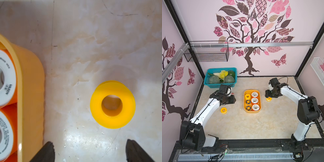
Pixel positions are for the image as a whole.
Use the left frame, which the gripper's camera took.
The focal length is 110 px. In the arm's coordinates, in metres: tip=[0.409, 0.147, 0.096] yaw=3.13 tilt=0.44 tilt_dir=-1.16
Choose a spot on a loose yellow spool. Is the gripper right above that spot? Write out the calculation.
Loose yellow spool: pixel (112, 105)
Where the gripper would land: (99, 122)
Offset right in the image: about 0.018 m
Offset up in the image: about 0.017 m
Image right, in the arm's axes = (cos(yaw), sin(yaw)) = (cos(3.13), sin(3.13)) = (-1.000, 0.012)
Image up, in the arm's axes = (-sin(yaw), cos(yaw)) = (-0.012, -1.000)
Move = offset right * image right + offset up * image up = 0.018 * (-1.000, 0.012) + 0.017 * (-0.012, -1.000) = (-0.018, -0.017) m
Goal = tip + move = (0.409, 0.147) + (-0.018, -0.017) = (0.391, 0.130) m
Distance to move = sqrt((-0.018)^2 + (-0.017)^2) = 0.025 m
Lined up (within 0.02 m)? 0.025 >= 0.02, so no
